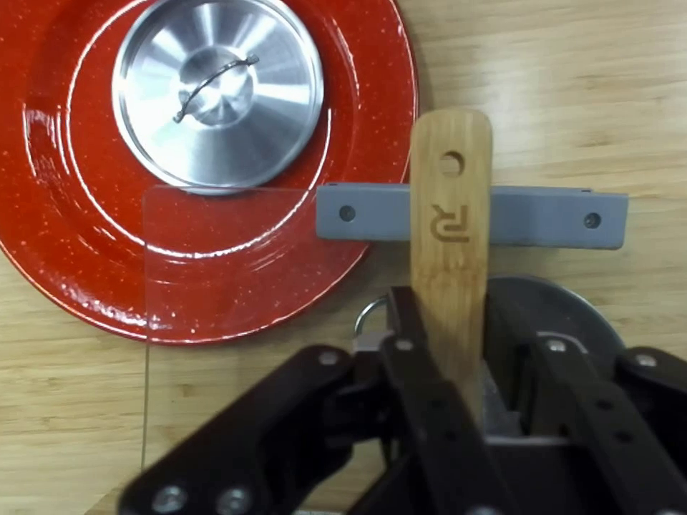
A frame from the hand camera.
> Point <294, 124> vs the spatula seen at <452, 194>, which is nearer the lens?
Options: point <294, 124> | the spatula seen at <452, 194>
the spatula seen at <452, 194>
> Roughly how much farther back than point <644, 413> is point <333, 129>?
Options: 0.386 metres | 0.043 metres | 0.090 metres | 0.186 metres
0.186 metres
> What's the depth of point <202, 347> in this frame?
Options: 0.494 metres | 0.306 metres
0.306 metres
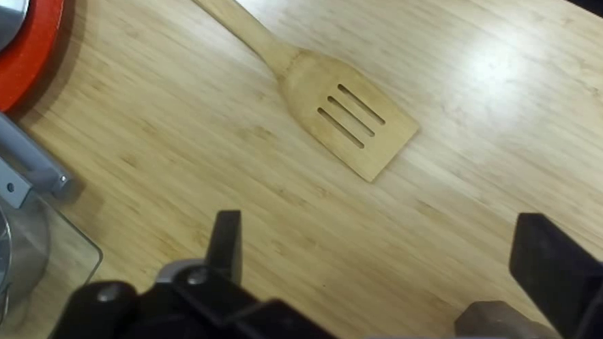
> What's the depth of the spatula seen at <281, 60> in this frame?
Options: 0.397 metres | 0.784 metres | 0.201 metres
0.397 metres
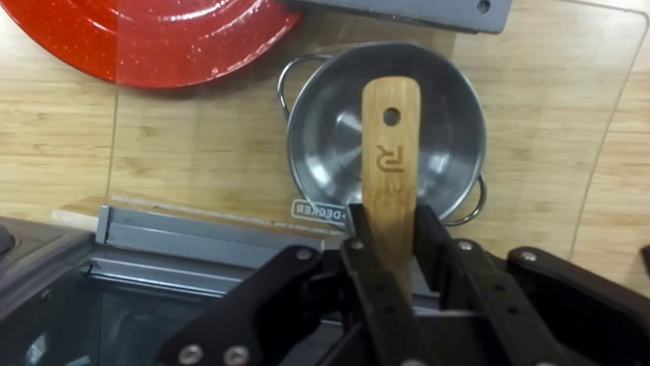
> What's the depth of the wooden spatula seen at <391, 143> in this frame?
Options: 0.157 metres | 0.223 metres | 0.110 metres | 0.077 metres
0.157 metres
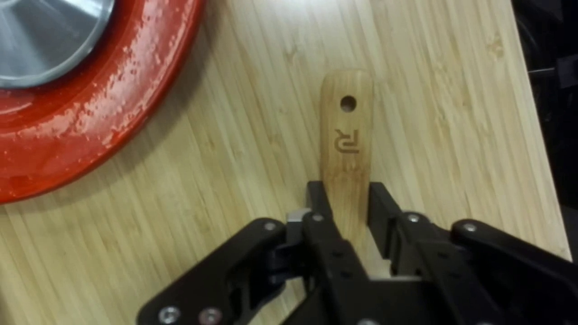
> What's the depth of point <79, 33> in this frame?
Options: 0.083 metres | 0.163 metres
0.163 metres
